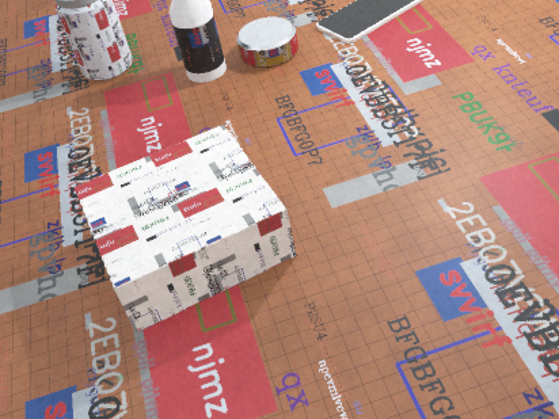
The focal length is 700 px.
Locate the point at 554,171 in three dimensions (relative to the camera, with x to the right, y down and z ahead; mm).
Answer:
(292, -40, 743)

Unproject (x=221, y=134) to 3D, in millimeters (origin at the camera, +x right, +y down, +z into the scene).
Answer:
(-63, -82, 764)

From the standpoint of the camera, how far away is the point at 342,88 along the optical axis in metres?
0.905

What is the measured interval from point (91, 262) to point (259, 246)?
0.198m

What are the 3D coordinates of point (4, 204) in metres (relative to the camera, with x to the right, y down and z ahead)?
(-0.332, -0.007, 0.846)

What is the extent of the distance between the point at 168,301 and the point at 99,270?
114 mm

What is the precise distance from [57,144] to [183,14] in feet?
0.780

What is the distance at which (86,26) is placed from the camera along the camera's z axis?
939 millimetres

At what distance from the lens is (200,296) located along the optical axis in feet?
2.255

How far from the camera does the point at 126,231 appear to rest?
2.232 ft

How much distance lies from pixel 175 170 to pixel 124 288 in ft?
0.498

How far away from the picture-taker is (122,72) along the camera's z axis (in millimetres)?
1008

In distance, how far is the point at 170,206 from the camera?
2.281 ft

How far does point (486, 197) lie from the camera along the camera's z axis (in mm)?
732

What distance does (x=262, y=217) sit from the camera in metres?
0.665

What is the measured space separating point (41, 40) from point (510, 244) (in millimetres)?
817

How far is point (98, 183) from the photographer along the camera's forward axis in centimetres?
73.8

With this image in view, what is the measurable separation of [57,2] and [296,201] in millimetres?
444
